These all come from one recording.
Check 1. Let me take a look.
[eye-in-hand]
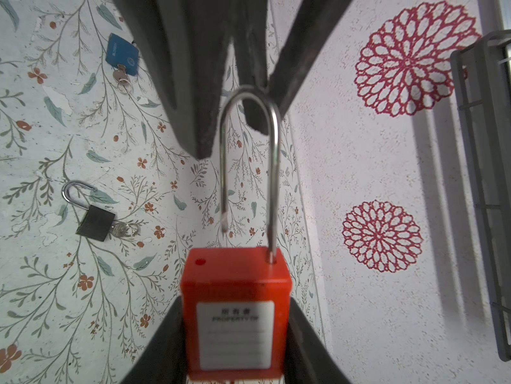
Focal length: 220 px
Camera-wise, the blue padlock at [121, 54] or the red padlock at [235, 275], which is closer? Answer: The red padlock.
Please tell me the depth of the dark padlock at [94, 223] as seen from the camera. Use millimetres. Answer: 223 mm.
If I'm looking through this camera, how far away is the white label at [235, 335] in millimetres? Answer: 76 mm.
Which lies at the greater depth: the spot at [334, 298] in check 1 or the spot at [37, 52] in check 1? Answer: The spot at [334, 298] in check 1.
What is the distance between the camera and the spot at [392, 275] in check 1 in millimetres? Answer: 569 mm.
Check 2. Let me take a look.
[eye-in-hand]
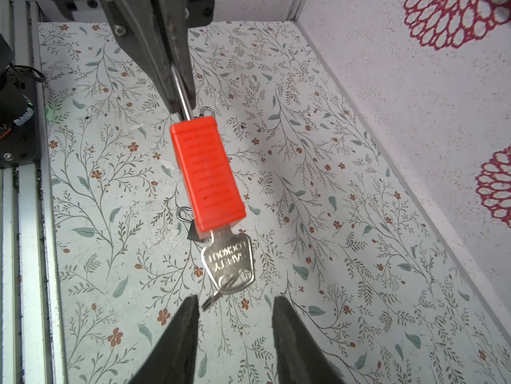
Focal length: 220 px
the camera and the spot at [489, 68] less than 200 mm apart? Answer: No.
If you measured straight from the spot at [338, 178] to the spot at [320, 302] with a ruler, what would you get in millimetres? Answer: 254 mm.
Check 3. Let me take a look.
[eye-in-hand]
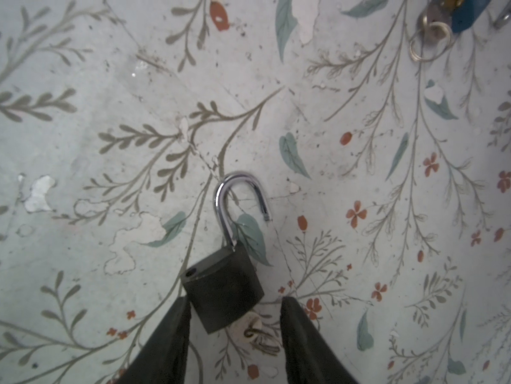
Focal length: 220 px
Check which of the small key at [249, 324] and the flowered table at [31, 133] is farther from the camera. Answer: The small key.
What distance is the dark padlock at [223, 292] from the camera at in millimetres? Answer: 90 mm.
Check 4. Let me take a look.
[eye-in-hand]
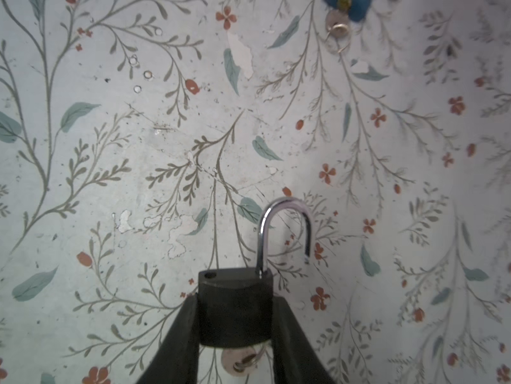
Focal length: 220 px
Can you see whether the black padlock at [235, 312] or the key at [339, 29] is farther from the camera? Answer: The key.
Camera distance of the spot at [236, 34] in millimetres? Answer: 155 mm.
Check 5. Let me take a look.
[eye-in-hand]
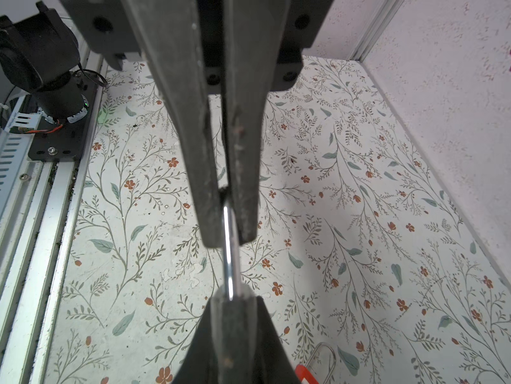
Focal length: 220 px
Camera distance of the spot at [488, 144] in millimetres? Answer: 479 mm.
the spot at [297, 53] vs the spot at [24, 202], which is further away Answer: The spot at [24, 202].
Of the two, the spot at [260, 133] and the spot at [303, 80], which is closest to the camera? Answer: The spot at [260, 133].
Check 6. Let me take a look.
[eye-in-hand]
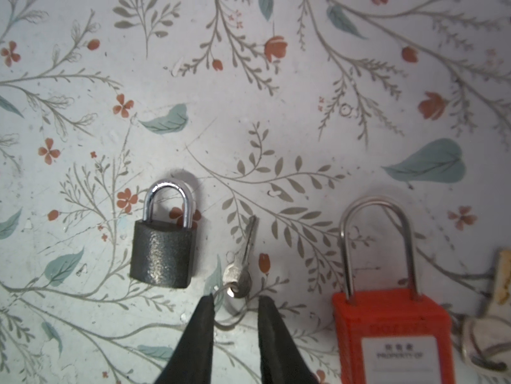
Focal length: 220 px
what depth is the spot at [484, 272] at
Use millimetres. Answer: 108 mm.
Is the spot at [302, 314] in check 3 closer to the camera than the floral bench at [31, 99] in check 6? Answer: Yes.
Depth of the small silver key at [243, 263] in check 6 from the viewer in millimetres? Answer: 114 mm.
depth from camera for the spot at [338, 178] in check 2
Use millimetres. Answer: 507 mm.
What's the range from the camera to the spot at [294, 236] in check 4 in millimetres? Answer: 171 mm.
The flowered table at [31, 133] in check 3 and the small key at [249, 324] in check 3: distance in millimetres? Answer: 127 mm.
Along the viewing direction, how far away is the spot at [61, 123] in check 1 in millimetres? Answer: 217 mm.
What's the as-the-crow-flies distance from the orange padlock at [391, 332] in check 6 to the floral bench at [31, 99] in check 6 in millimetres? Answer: 218 mm.
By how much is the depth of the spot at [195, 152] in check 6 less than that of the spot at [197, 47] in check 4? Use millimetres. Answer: 35 mm.
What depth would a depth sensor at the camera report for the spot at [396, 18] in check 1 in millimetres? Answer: 495 mm.
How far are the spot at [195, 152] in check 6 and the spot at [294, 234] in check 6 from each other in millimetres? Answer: 65 mm.
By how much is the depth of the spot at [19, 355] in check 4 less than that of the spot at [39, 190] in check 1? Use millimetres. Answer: 70 mm.
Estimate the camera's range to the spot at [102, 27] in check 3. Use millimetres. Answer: 76 mm.
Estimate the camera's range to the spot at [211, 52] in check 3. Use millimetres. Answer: 91 mm.
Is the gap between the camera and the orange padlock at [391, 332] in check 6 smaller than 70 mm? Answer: No.
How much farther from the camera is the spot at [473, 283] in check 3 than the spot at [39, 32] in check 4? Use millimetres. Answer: 60 mm.
